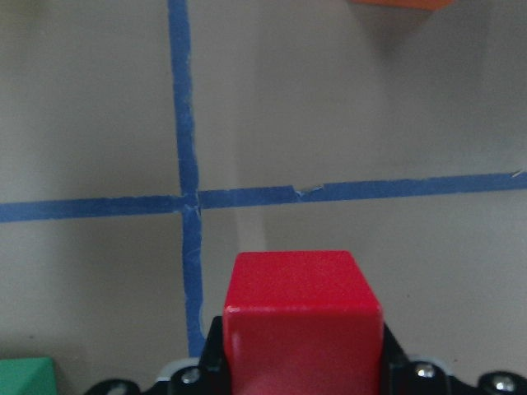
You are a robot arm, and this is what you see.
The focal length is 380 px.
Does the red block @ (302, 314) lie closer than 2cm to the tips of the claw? no
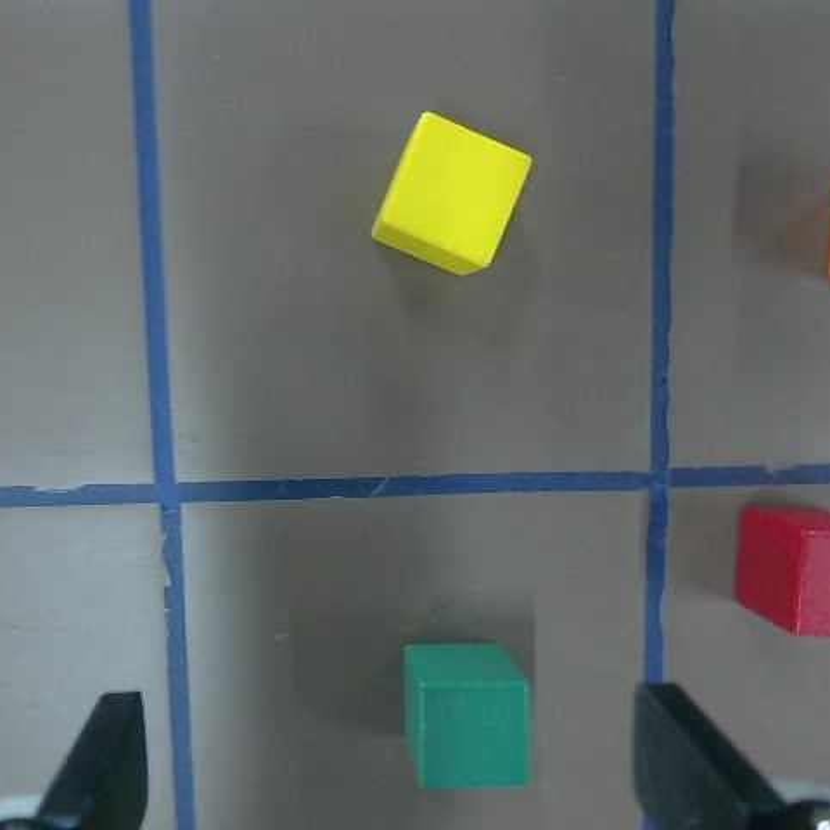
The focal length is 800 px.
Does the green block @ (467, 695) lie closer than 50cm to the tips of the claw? yes
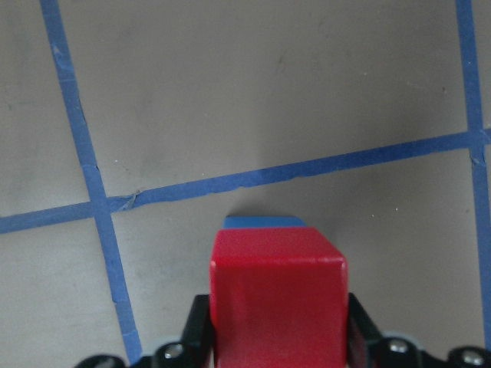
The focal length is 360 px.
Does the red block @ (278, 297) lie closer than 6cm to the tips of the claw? yes
